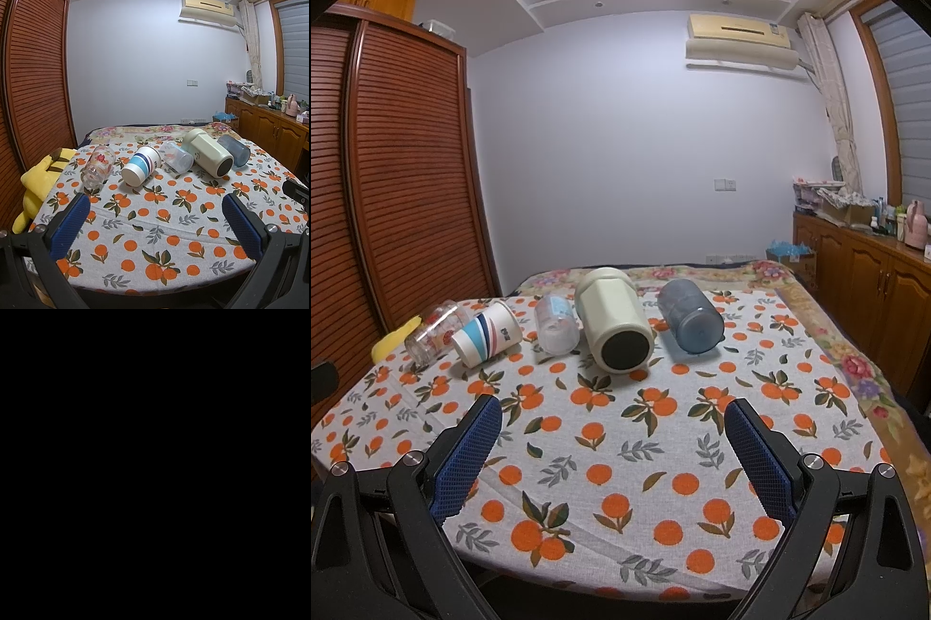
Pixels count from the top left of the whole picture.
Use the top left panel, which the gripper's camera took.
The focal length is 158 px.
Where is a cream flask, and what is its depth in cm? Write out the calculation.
Location: (207, 155)
Opposite edges: (197, 164), (216, 141)
Size in pixels = √((216 − 197)² + (164 − 141)²) = 30 px
True size ≈ 7.5 cm
Distance from the camera = focal length × true size / size in pixels = 158 × 7.5 / 30 = 39.5 cm
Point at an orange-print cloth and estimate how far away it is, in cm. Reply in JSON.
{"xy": [158, 222], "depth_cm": 25.5}
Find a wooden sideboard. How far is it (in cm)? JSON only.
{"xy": [274, 124], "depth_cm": 133.3}
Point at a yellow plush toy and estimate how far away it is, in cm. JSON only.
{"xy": [39, 181], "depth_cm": 44.2}
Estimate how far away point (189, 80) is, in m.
2.14
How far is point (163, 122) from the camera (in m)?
2.38
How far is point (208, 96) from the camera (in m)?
2.28
